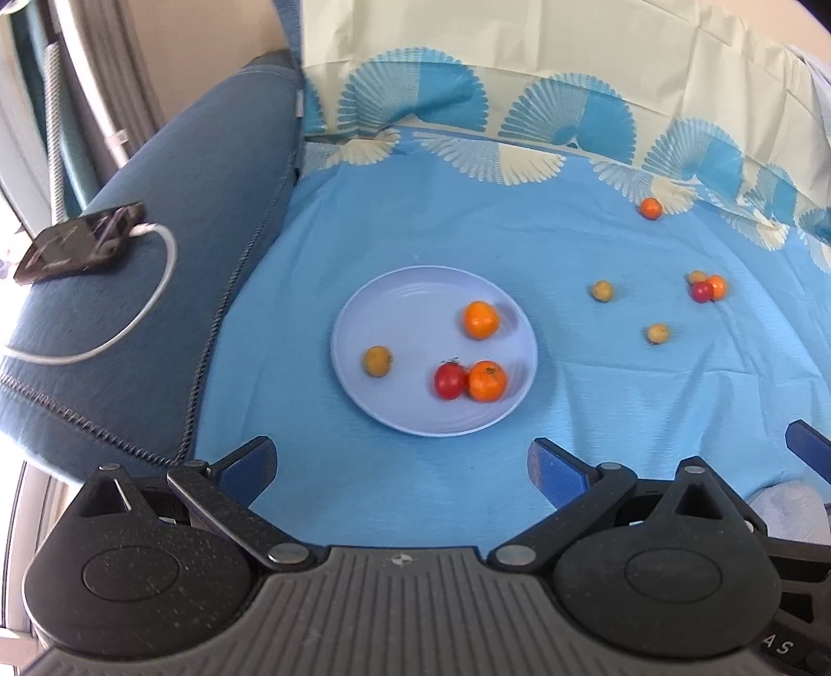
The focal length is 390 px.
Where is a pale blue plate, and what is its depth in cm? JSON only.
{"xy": [405, 312], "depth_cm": 40.2}
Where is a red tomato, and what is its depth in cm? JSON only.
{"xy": [450, 380], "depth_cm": 33.9}
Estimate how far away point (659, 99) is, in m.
0.486
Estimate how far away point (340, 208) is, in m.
0.500
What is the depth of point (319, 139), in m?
0.584
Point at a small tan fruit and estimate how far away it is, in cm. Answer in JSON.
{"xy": [378, 361], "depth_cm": 35.2}
